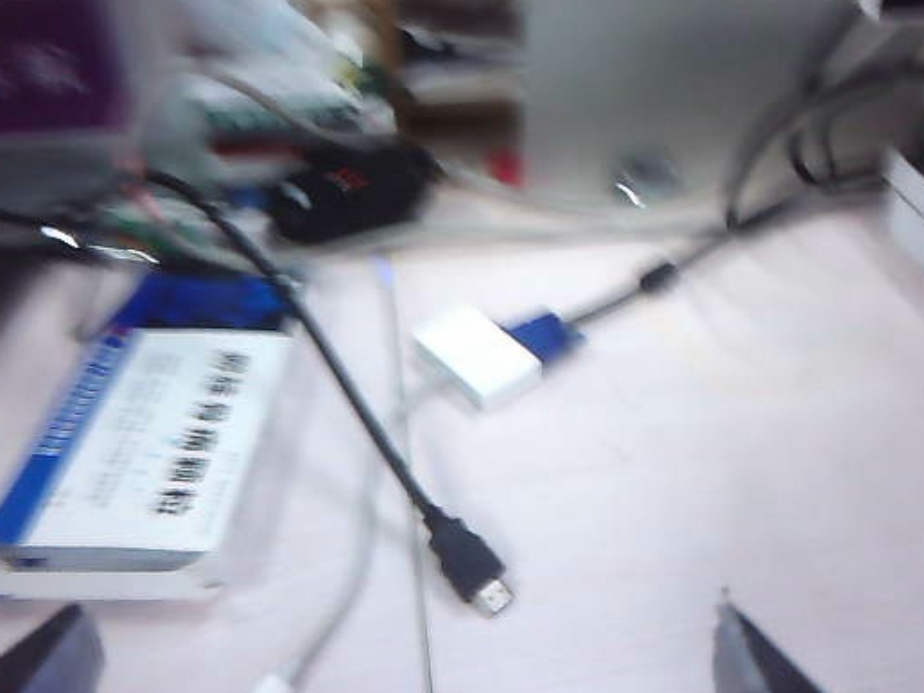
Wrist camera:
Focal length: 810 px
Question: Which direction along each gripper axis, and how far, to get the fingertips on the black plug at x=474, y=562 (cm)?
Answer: 0.6 cm right, then 16.9 cm down, then 17.1 cm forward

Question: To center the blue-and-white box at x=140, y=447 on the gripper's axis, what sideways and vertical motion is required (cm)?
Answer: 14.5 cm left, then 15.5 cm down

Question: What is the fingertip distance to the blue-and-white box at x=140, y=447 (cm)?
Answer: ~30.9 cm

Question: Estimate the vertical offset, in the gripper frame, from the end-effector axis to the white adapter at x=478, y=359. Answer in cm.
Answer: 15.0 cm down

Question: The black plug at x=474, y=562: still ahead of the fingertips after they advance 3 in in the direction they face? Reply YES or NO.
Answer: YES

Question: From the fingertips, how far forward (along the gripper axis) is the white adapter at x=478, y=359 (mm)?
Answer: ~291 mm

